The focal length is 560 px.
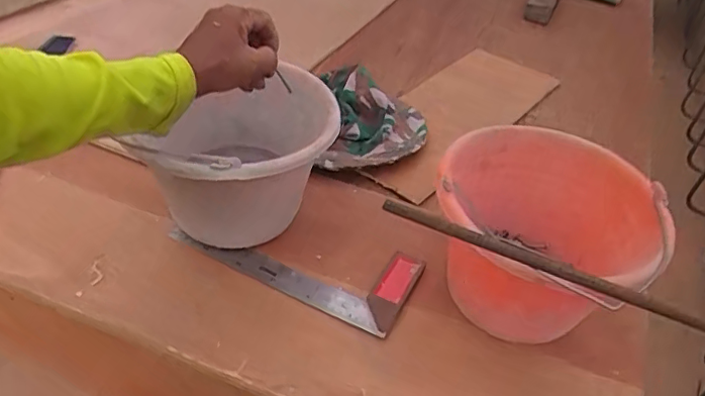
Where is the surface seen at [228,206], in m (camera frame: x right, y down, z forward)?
(-0.143, 0.010, 0.651)

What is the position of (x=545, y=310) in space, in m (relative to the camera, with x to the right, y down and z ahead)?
(0.206, 0.120, 0.598)

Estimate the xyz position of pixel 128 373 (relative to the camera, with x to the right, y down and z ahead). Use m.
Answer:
(-0.259, 0.203, 0.650)

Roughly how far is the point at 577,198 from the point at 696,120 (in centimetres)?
55.0

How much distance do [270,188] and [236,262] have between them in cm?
11.8

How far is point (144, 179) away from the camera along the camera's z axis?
0.769m

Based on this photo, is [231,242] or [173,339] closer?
[173,339]

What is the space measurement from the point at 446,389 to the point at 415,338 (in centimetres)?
6.4

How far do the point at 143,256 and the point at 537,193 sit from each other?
48.3cm

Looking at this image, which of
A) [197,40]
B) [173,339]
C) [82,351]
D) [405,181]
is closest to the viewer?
[197,40]

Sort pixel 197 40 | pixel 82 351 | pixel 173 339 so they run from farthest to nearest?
pixel 82 351
pixel 173 339
pixel 197 40

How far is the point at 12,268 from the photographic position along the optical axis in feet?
2.140

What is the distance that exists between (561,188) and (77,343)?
59.8 centimetres

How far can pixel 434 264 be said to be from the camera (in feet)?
2.240

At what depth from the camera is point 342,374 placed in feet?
1.903

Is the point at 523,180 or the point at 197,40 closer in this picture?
the point at 197,40

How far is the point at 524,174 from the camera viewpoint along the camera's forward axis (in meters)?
0.671

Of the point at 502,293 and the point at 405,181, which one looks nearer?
the point at 502,293

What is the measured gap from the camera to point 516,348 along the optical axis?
0.632 meters

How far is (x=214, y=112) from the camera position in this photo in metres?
0.772

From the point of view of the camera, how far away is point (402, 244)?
715 millimetres

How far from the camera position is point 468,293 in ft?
2.128

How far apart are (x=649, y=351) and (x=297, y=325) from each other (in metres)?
0.419
